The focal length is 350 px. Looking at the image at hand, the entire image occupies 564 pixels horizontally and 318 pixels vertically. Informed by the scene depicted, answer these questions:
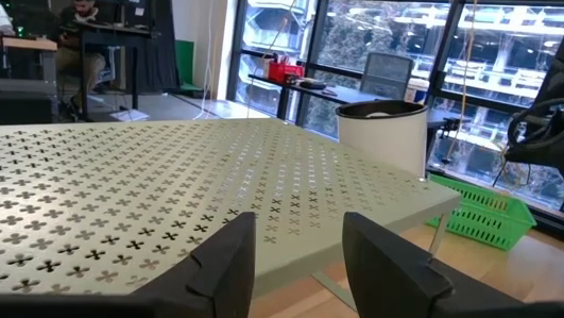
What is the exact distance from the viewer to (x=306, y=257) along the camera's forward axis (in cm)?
15.8

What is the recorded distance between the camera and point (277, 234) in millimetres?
172

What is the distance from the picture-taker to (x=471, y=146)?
310.0cm

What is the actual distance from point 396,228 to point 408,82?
10.947 feet

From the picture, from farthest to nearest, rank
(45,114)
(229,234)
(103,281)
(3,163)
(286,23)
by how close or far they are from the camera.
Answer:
1. (286,23)
2. (45,114)
3. (3,163)
4. (103,281)
5. (229,234)

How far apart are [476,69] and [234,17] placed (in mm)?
3201

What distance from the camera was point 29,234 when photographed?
0.139 meters

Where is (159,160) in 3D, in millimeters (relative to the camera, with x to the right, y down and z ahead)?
(-87, 1, 239)

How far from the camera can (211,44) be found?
16.241 feet

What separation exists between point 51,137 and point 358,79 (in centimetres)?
365.0

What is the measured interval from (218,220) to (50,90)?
9.113 feet

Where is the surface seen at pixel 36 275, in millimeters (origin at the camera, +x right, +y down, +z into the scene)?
(-89, 42, 118)

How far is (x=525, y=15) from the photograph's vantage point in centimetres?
277.5

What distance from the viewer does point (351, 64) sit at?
3.791 metres

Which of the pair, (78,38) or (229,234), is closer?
(229,234)

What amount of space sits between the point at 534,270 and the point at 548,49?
2.914 m

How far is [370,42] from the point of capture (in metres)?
3.625

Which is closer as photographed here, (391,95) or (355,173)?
(355,173)

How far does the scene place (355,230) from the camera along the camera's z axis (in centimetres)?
9.4

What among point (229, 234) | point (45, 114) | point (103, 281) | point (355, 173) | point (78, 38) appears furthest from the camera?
point (78, 38)

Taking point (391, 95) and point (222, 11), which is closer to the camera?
point (391, 95)

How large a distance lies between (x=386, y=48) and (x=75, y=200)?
3.727m

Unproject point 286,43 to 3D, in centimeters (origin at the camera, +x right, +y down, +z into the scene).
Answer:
(4.8, -144.6, 434.2)
